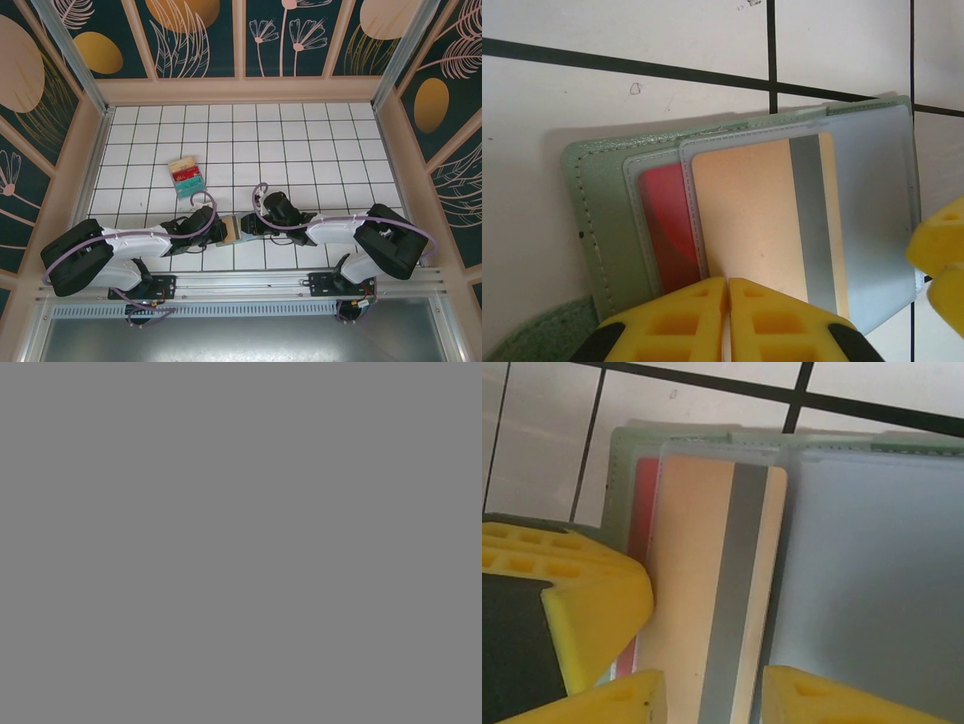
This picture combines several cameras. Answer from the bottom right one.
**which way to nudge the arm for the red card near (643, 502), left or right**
Left.

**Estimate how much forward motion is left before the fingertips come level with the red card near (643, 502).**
~3.1 in.

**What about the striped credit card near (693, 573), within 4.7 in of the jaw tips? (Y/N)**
Y.

